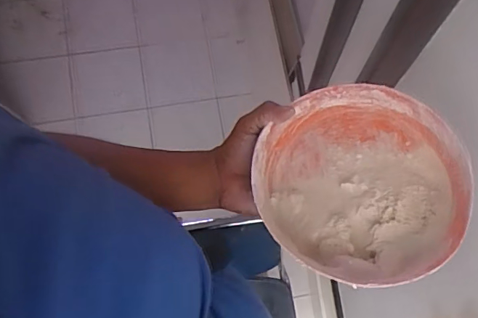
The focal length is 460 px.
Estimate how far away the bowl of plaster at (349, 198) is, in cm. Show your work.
Opposite edges: (251, 184), (474, 184)
Physical size ≈ 22.7 cm
Size in the image = 474 - 251 = 223 px
Depth = focal length × physical size / size in the image = 460 × 22.7 / 223 = 46.8 cm
